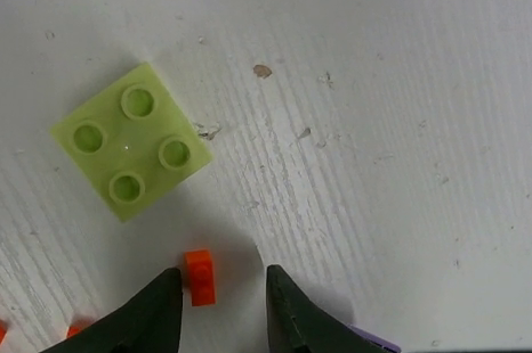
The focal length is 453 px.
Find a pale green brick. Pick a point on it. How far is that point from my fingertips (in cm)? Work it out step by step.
Where the fingertips would meet: pixel (223, 276), depth ~ 14.9 cm
Pale green brick: pixel (131, 141), depth ~ 11.9 cm
Ahead = object depth - fingertip depth = 11.9 - 14.9 = -3.0 cm
Right of the fingertips ~ -2.3 cm
Down from the fingertips ~ -4.0 cm
Total distance = sqrt(ahead**2 + right**2 + down**2) = sqrt((-3.0)**2 + (-2.3)**2 + (-4.0)**2) = 5.5 cm
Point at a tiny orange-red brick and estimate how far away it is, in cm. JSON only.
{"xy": [200, 278], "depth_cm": 14.9}
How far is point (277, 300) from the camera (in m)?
0.110
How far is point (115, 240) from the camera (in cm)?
14.4
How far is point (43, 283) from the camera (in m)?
0.143
